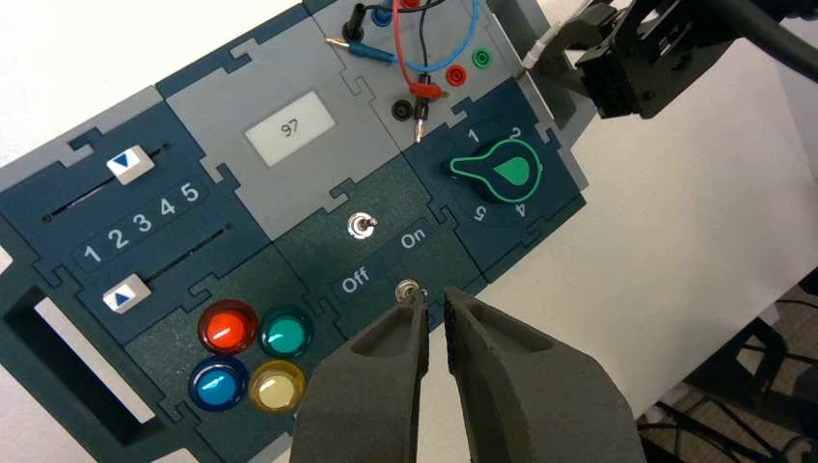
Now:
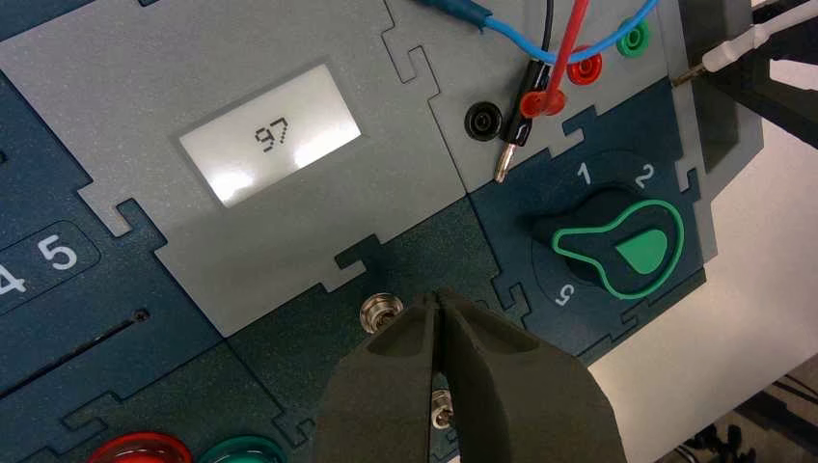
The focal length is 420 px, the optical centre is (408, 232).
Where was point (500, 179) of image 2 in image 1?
[418, 141]
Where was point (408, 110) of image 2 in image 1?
[359, 109]
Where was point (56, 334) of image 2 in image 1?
[187, 237]
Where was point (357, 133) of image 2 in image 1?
[333, 123]
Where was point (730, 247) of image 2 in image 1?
[646, 206]
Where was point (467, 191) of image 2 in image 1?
[401, 150]
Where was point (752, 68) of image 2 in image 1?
[553, 62]
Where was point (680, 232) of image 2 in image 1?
[536, 159]
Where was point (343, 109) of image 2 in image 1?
[325, 112]
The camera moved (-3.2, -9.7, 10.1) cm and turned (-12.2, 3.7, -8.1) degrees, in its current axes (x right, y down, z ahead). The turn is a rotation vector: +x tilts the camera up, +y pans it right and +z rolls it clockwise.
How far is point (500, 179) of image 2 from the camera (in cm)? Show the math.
Same point in image 1: (418, 141)
Lens distortion: small
Without the rotation = (418, 141) rotated by (12.2, -3.7, 8.1) degrees = (411, 42)
Parallax in y = 42 − 179 = -137 px
Pixels from centre = 42 − 232 = -190 px
Depth = (focal length × move down − pixels from centre × move ahead) ÷ parallax = (420 × (-9.7) − (-190) × 10.1) ÷ (-137) = (-4074 − (-1919)) ÷ (-137) = -2155 ÷ (-137) = 15.7 cm
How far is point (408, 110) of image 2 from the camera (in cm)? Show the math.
Same point in image 1: (359, 109)
Lens distortion: small
Without the rotation = (359, 109) rotated by (12.2, -3.7, 8.1) degrees = (352, -6)
Parallax in y = -6 − 110 = -116 px
Pixels from centre = -6 − 232 = -238 px
Depth = (focal length × move down − pixels from centre × move ahead) ÷ parallax = (420 × (-9.7) − (-238) × 10.1) ÷ (-116) = (-4074 − (-2403.8)) ÷ (-116) = -1670.2 ÷ (-116) = 14.4 cm
